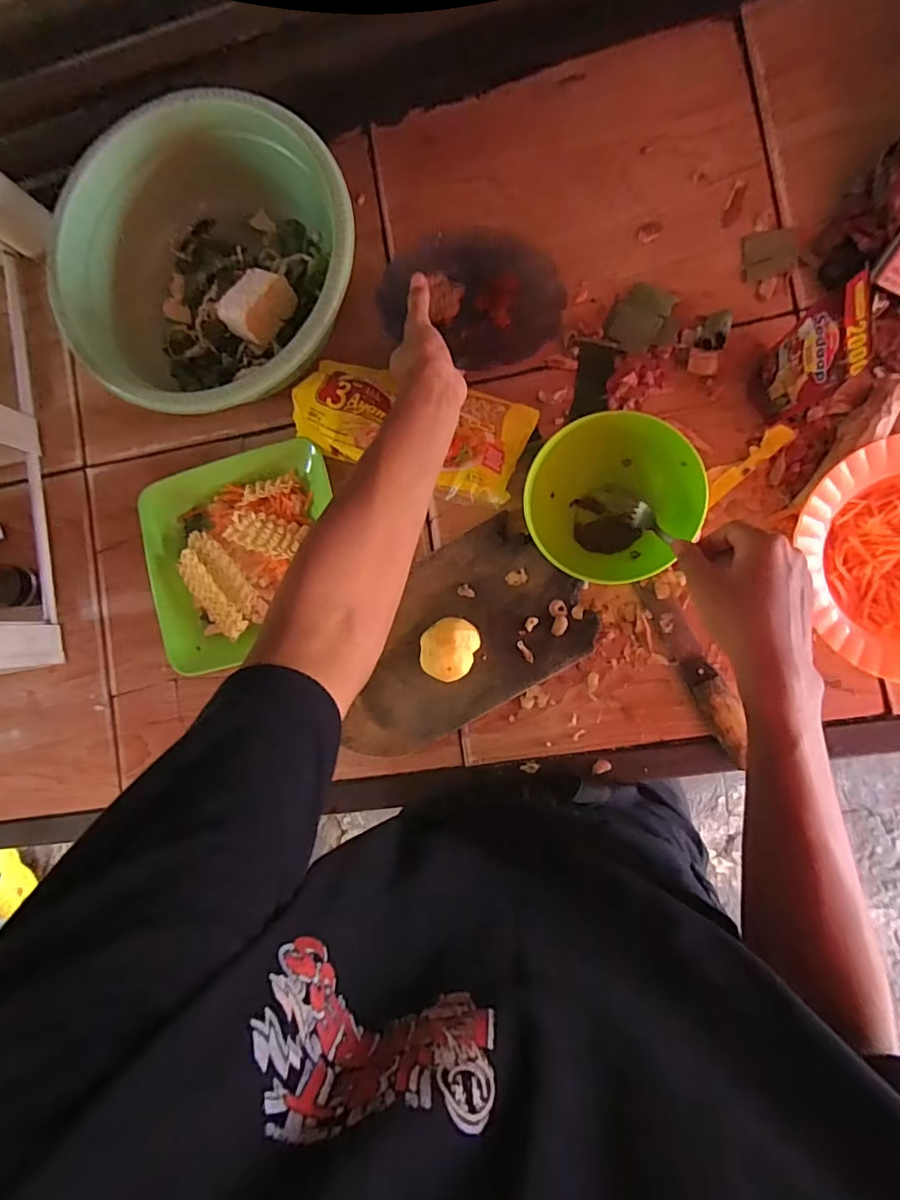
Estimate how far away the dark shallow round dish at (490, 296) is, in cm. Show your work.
Opposite edges: (376, 300), (566, 300)
Physical size ≈ 19.6 cm
Apparent size = 566 − 376 = 190 px
Focal length ≈ 530 px
Distance = focal length × physical size / apparent size = 530 × 19.6 / 190 = 54.7 cm
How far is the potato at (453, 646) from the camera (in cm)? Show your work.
Opposite edges: (450, 617), (450, 683)
Physical size ≈ 6.6 cm
Apparent size = 683 − 617 = 66 px
Distance = focal length × physical size / apparent size = 530 × 6.6 / 66 = 53.0 cm
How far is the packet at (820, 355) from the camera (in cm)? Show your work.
Opposite edges: (753, 400), (871, 309)
Physical size ≈ 13.2 cm
Apparent size = √((871 − 753)² + (400 − 309)²) = 149 px
Distance = focal length × physical size / apparent size = 530 × 13.2 / 149 = 47.0 cm
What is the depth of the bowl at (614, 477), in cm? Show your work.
Opposite edges: (523, 498), (709, 498)
Physical size ≈ 17.5 cm
Apparent size = 709 − 523 = 186 px
Distance = focal length × physical size / apparent size = 530 × 17.5 / 186 = 49.9 cm
